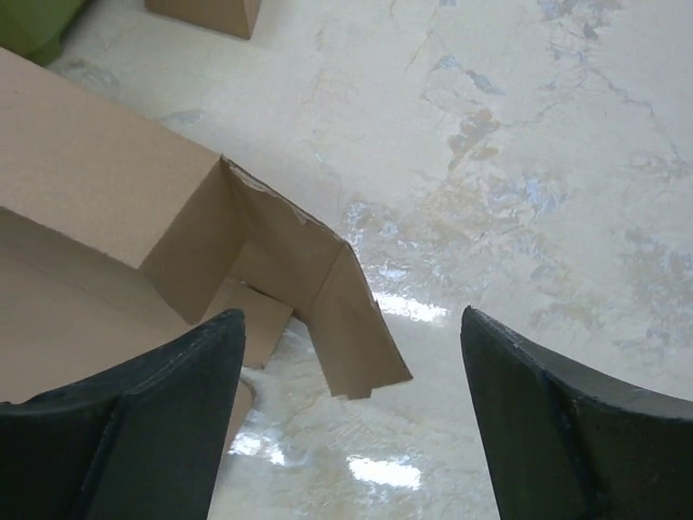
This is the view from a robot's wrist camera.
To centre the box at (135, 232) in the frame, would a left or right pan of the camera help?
left
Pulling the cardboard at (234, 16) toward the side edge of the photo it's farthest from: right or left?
right
